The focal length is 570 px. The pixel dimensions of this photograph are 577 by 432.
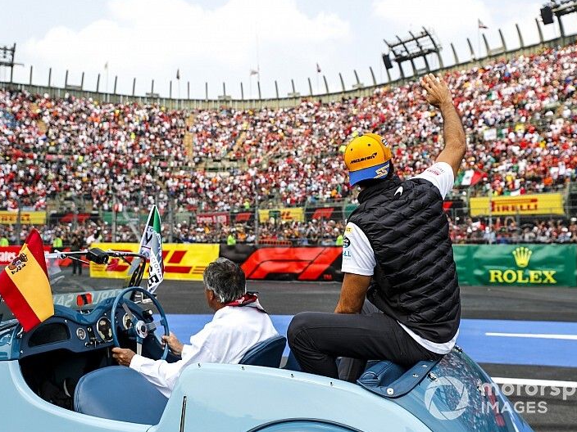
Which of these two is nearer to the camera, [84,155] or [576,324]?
[576,324]

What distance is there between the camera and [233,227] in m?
19.5

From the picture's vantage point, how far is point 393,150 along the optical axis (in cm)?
3137

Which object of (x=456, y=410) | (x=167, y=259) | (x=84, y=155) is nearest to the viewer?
(x=456, y=410)

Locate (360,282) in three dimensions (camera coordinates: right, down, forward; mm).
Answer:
(349, 325, 2746)

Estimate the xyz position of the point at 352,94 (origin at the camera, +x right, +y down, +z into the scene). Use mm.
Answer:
(4824, -9237, 42922)

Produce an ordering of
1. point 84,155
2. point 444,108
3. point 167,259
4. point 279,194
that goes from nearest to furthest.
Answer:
point 444,108, point 167,259, point 279,194, point 84,155

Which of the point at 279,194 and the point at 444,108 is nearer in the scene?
the point at 444,108

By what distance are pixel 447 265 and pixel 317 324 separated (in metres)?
0.69

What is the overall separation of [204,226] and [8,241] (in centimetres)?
904

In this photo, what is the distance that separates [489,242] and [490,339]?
29.5ft

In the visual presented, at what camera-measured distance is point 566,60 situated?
28.8 meters

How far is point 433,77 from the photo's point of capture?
12.1ft

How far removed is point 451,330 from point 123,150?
127ft

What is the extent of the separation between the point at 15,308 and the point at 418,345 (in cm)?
212

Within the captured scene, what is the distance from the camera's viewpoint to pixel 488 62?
114 feet

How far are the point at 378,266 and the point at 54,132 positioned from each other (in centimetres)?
3979

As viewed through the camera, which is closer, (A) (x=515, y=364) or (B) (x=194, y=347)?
(B) (x=194, y=347)

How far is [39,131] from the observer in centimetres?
3855

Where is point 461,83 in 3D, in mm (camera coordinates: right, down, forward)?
(10601, -8182, 34666)

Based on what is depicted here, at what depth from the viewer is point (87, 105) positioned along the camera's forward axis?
4325 cm

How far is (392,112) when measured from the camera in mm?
36086

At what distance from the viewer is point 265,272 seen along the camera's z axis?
1781cm
